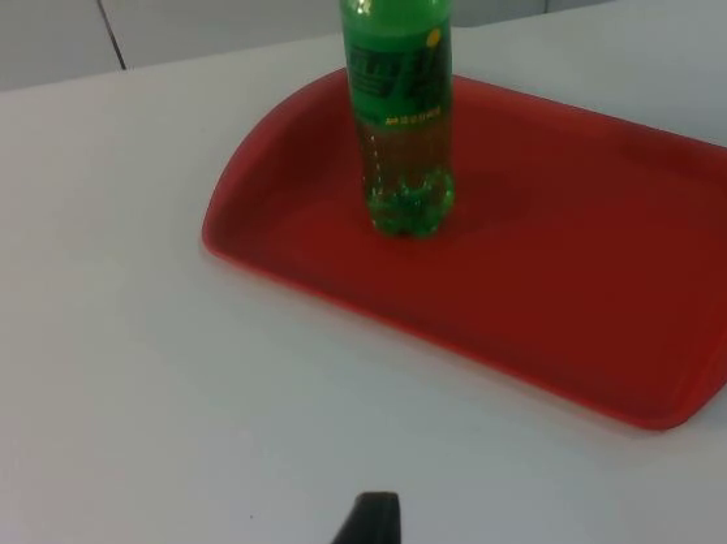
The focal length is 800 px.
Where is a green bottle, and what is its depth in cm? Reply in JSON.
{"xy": [398, 39], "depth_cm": 43.5}
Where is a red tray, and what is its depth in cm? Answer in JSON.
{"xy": [609, 263], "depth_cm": 53.4}
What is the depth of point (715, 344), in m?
0.477
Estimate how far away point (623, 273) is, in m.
0.528
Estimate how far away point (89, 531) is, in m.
0.425
